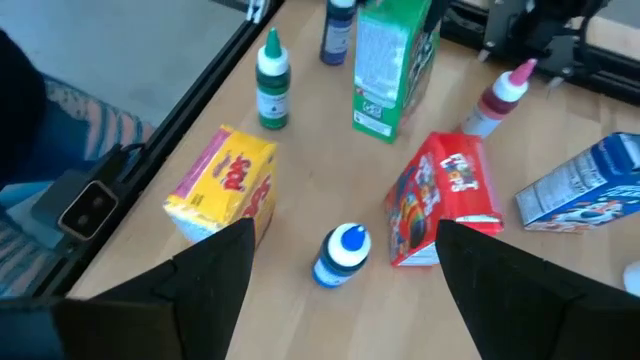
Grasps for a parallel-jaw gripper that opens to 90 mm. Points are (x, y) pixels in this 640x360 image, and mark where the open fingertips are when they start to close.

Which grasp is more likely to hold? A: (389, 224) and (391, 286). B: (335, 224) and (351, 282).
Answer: B

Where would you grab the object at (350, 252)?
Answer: [[311, 231], [375, 274]]

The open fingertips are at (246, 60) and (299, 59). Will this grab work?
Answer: Yes

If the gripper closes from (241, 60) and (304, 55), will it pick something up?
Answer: Yes

